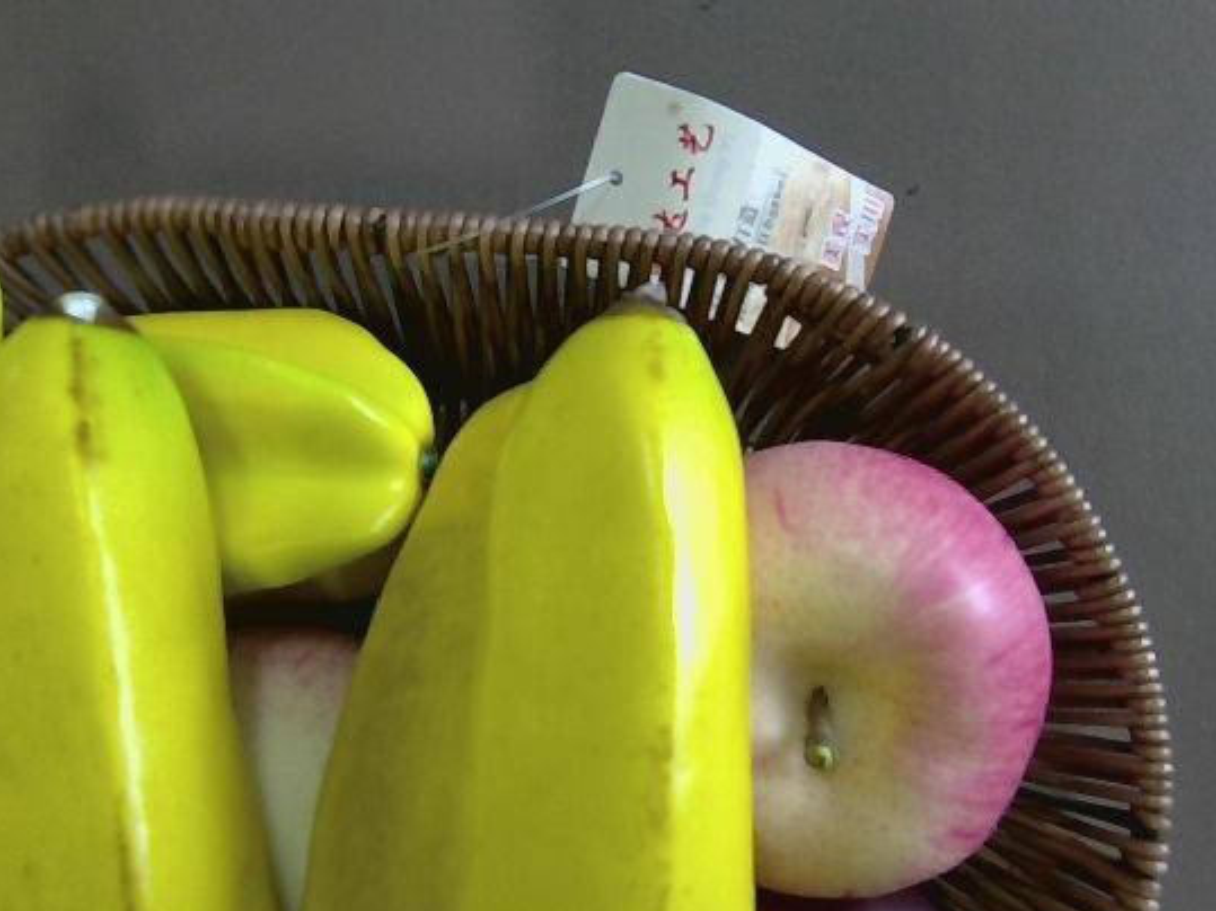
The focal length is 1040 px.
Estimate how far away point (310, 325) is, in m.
0.206
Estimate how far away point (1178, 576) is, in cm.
24.4
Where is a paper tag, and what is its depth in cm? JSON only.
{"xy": [702, 170], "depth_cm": 21.9}
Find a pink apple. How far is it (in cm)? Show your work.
Pixel: (903, 641)
Edge pixels: (896, 454), (906, 884)
Size in the image = sqrt((906 - 896)^2 + (884 - 454)^2) = 430 px
Physical size ≈ 7.4 cm
Depth = focal length * physical size / size in the image = 1040 * 7.4 / 430 = 17.9 cm
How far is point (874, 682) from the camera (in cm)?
17.0
